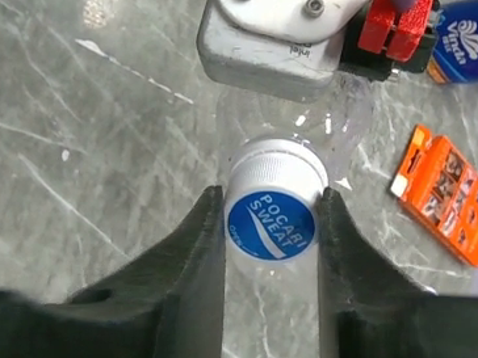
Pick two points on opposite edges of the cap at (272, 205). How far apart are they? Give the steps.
True span ≈ 3.4 cm
Opposite edges: (261, 260), (287, 139)
Apparent span = √((287 − 261)² + (260 − 139)²) = 124 px
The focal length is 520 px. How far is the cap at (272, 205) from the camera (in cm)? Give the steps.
Distance = focal length × true span / apparent span = 520 × 3.4 / 124 = 14.3 cm
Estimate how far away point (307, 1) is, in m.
0.143
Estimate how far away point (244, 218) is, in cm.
13.7
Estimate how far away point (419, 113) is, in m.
0.646
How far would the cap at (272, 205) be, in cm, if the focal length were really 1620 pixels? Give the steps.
Distance = focal length × true span / apparent span = 1620 × 3.4 / 124 = 44.4 cm
